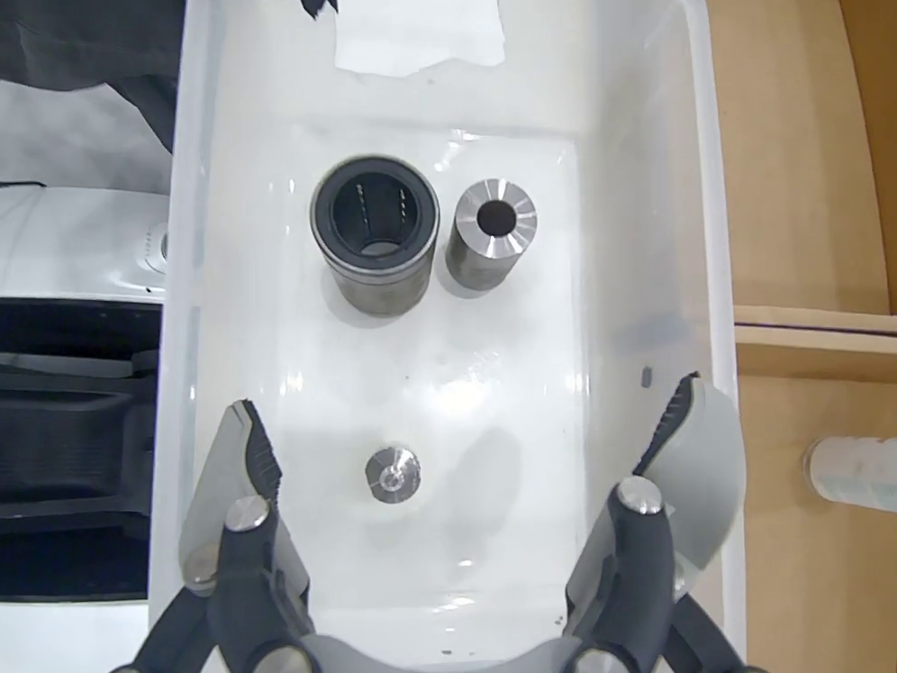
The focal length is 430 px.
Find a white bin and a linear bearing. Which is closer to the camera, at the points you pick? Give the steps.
White bin: pixel (711, 196), depth ≈ 15.8 cm
Linear bearing: pixel (374, 234), depth ≈ 22.7 cm
Comparison: 15.8 < 22.7
Closer to the camera: white bin
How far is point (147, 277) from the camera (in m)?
0.433
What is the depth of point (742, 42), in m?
0.272
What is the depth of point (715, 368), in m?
0.153
